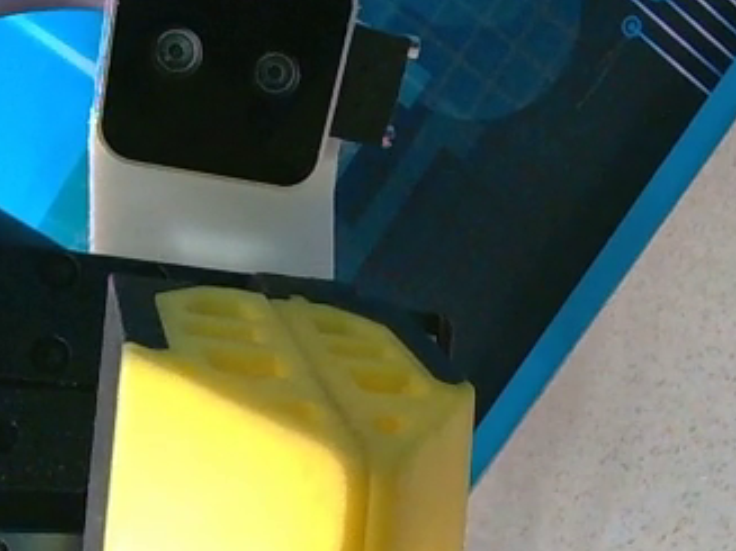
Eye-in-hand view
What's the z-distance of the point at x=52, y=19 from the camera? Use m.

In this image, the depth of the point at x=52, y=19 is roughly 0.688 m.

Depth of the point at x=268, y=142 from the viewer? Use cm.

From the lens, the point at x=268, y=142 is about 17.4 cm away.

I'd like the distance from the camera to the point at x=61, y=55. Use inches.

From the lens, the point at x=61, y=55 is about 27.3 in away.

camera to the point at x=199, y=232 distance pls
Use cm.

Measured from the camera, the point at x=199, y=232 is 17.6 cm away.

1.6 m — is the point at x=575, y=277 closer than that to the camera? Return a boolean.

True

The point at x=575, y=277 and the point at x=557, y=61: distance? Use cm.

The segment joining the point at x=575, y=277 and the point at x=557, y=61 has a length of 19.0 cm.

